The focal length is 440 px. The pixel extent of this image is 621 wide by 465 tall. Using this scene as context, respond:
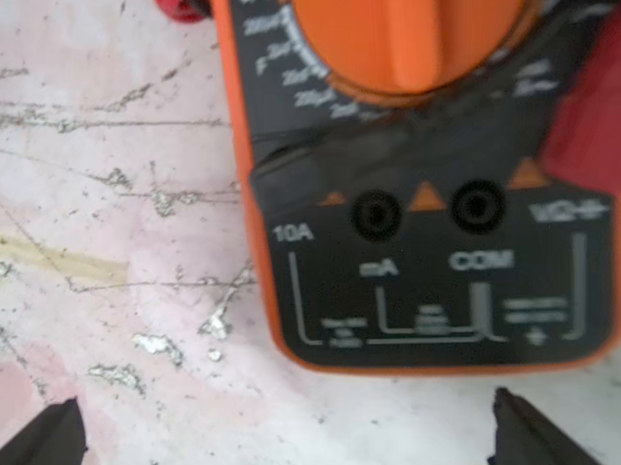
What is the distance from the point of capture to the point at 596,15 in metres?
0.070

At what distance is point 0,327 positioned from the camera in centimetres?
15.0

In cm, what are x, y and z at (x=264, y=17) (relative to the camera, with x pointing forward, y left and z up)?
(7.6, 0.9, 3.7)

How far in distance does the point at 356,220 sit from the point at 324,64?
0.094 feet

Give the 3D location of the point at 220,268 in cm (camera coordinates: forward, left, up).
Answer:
(13.2, 2.8, -0.9)

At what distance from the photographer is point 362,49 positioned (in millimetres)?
75

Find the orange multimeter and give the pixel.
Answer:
(424, 145)

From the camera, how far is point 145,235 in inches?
5.28

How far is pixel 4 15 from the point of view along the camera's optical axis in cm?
12.7

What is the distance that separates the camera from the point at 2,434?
0.523 ft

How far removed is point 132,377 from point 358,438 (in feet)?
0.239

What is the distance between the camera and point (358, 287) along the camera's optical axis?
9.2 cm

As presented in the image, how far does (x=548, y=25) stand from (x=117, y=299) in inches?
5.22

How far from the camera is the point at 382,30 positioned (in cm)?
7.3

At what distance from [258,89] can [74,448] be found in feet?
0.267

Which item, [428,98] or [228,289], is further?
[228,289]

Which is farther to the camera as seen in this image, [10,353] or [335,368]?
[10,353]
